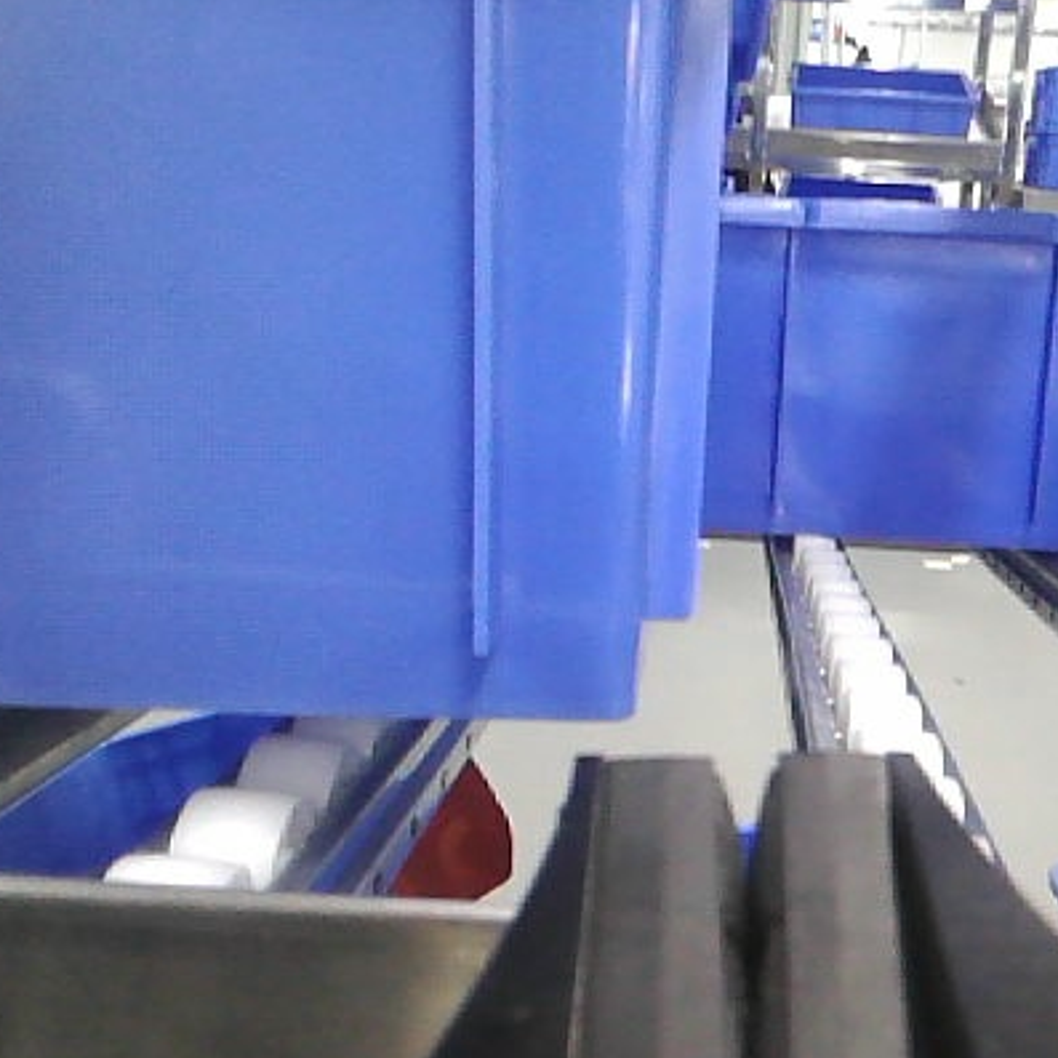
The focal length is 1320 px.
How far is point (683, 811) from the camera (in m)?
0.10
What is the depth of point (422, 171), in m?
0.26
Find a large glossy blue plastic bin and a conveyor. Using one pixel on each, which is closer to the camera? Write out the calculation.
Large glossy blue plastic bin: at (984, 379), depth: about 66.2 cm
Conveyor: at (862, 995), depth: about 7.9 cm
Comparison: 7.9 < 66.2
Answer: conveyor
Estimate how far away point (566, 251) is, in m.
0.26
